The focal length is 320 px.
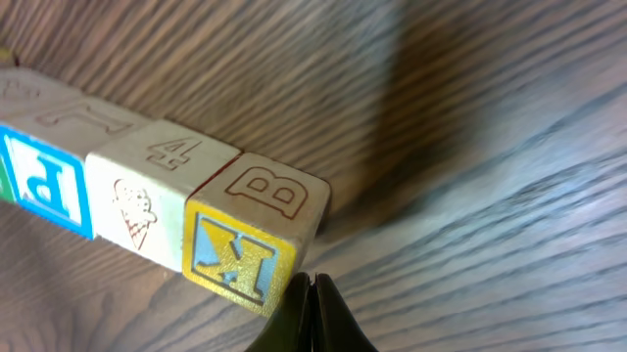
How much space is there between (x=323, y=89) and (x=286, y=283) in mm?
53

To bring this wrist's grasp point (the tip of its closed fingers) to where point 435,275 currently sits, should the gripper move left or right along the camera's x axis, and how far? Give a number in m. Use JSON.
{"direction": "right", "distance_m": 0.041}

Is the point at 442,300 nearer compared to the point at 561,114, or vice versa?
the point at 561,114

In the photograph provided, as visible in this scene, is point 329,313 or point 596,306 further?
point 596,306

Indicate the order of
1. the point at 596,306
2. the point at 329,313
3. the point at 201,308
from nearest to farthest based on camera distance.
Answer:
the point at 329,313 → the point at 596,306 → the point at 201,308

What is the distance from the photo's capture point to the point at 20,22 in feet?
0.35

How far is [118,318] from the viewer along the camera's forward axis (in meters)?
0.18

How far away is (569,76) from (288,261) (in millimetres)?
77

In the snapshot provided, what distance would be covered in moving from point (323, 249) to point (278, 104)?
53 mm

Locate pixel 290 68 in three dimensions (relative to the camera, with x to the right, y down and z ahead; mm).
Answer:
(-6, -29, 86)

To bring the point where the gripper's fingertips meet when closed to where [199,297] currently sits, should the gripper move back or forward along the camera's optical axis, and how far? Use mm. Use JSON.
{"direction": "forward", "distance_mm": 53}

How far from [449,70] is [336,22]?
3.0 centimetres

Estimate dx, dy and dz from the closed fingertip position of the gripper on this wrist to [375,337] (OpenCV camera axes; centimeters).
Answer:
(2.6, 3.0, 3.0)

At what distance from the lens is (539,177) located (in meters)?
0.08

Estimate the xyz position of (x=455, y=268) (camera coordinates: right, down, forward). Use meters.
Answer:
(0.045, 0.030, 0.099)

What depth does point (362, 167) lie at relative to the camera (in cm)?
9.3

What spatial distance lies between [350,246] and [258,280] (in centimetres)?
3.5

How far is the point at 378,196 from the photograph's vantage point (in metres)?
0.10

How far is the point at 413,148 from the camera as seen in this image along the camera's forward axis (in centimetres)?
8.6

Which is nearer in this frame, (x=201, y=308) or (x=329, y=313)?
(x=329, y=313)

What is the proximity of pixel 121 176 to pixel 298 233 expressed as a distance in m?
0.05

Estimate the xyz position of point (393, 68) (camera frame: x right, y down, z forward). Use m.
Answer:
(0.021, -0.026, 0.079)

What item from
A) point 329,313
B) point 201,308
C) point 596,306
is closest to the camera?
point 329,313

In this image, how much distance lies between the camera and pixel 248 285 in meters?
0.09

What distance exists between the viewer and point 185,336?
168 mm

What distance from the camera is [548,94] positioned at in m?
0.07

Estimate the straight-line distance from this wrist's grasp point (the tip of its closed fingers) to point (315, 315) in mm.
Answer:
20
